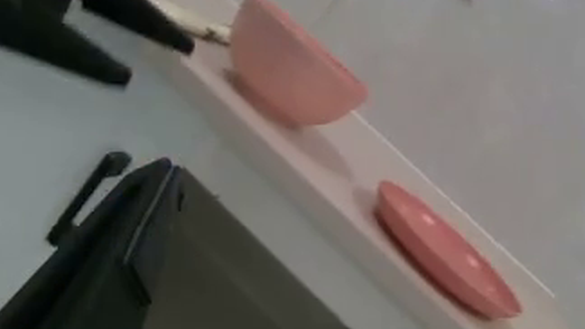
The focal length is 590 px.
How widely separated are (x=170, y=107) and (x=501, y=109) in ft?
2.182

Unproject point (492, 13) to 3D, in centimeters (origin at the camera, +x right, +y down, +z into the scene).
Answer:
(34.7, -26.1, 100.0)

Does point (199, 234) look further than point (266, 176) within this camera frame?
Yes

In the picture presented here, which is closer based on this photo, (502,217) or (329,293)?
(329,293)

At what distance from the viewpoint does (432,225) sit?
586 mm

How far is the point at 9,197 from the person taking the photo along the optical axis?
1.898 feet

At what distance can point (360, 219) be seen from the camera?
1.524 feet

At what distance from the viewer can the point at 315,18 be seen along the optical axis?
111.1 centimetres

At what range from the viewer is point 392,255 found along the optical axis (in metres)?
0.447

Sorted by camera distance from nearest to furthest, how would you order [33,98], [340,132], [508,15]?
[33,98] < [340,132] < [508,15]

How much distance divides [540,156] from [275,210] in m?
0.656

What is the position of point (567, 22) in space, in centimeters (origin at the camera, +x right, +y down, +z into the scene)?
(46.4, -23.9, 95.5)

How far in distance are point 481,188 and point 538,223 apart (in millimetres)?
115

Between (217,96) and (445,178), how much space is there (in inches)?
25.12

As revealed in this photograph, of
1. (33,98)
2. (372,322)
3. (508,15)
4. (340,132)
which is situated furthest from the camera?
(508,15)

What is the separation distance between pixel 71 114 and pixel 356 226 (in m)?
0.282

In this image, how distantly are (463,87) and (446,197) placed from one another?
0.644 feet

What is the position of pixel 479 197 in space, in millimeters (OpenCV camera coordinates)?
(329, 60, 1005)

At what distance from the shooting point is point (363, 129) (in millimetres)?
907

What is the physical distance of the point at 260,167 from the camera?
48.2 cm

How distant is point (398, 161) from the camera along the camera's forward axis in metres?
0.940

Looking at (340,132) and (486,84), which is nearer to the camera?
(340,132)

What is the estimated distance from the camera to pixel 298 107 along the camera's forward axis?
0.526 meters
